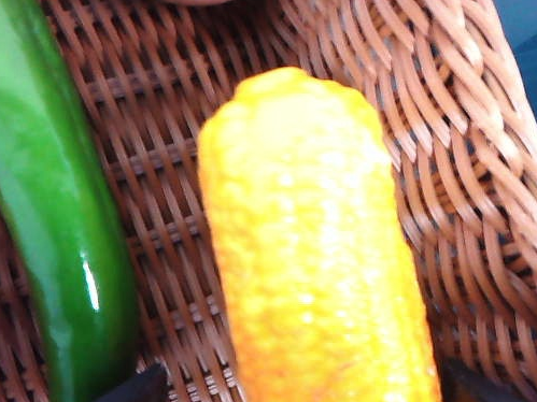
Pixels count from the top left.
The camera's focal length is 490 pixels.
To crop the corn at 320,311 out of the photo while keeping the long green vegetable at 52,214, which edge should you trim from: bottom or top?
Bottom.
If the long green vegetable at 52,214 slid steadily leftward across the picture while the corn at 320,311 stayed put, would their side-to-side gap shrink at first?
No.
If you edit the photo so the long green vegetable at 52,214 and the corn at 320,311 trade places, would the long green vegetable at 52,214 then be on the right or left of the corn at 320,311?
Right.
